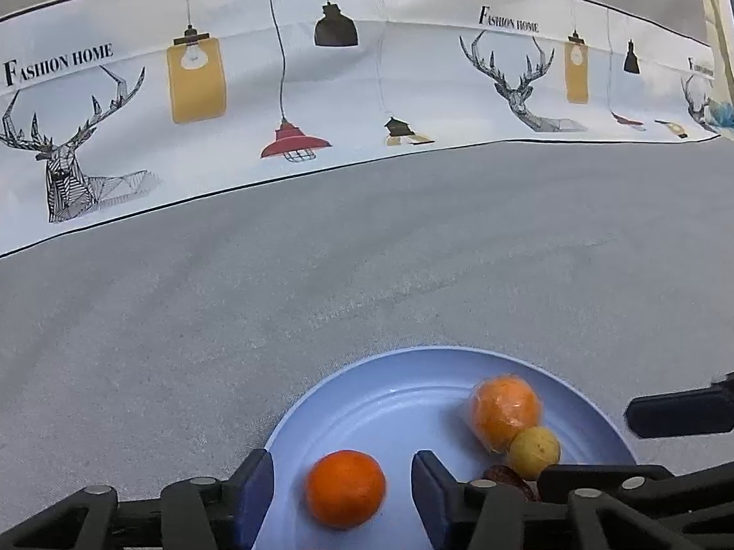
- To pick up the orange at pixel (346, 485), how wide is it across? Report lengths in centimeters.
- 3.7 cm
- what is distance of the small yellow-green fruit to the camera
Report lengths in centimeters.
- 21.2 cm
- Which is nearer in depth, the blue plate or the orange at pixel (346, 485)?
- the orange
